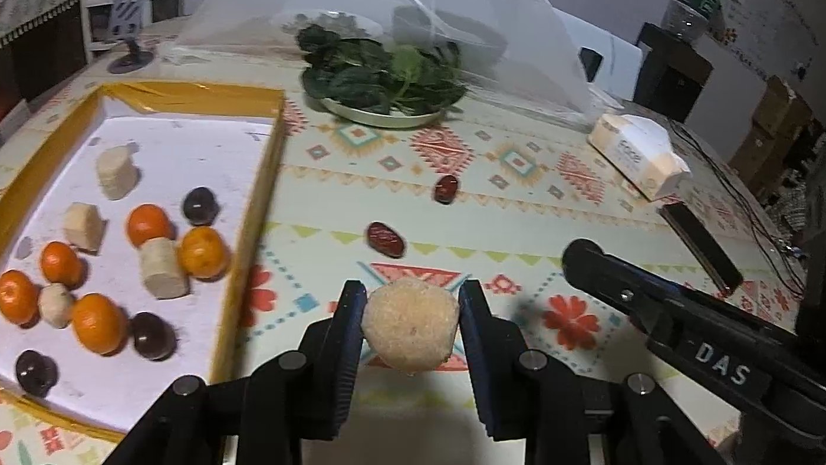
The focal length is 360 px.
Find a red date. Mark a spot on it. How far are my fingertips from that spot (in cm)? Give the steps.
Where the fingertips would meet: at (412, 291), depth ~ 13.1 cm
Red date: at (385, 239), depth ~ 25.6 cm
Forward = object depth - fingertip depth = 25.6 - 13.1 = 12.5 cm
Right of the fingertips ~ -2.0 cm
Down from the fingertips ~ -0.4 cm
Straight-line distance = sqrt(forward**2 + right**2 + down**2) = sqrt(12.5**2 + (-2.0)**2 + (-0.4)**2) = 12.7 cm
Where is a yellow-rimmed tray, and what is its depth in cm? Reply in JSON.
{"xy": [214, 136], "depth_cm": 31.4}
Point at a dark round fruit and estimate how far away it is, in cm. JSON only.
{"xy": [155, 341], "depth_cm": 15.0}
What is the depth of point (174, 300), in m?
0.19
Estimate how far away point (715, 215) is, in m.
0.47
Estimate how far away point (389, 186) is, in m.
0.33
